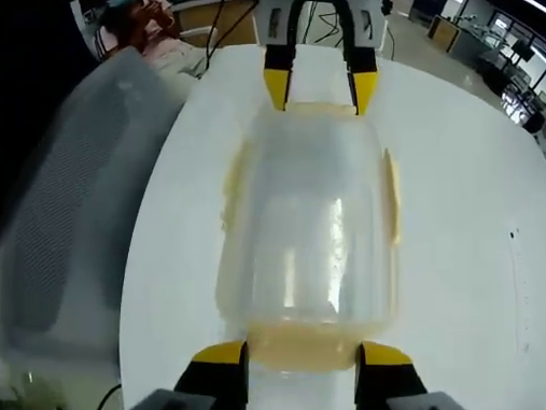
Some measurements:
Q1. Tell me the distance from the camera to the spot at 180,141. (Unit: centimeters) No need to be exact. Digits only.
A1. 31

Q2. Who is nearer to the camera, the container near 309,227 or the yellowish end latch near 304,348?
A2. yellowish end latch

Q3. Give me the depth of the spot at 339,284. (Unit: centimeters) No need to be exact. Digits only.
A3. 18

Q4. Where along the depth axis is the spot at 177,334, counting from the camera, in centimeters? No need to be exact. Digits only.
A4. 19

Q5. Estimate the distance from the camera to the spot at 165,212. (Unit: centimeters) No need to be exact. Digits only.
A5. 26

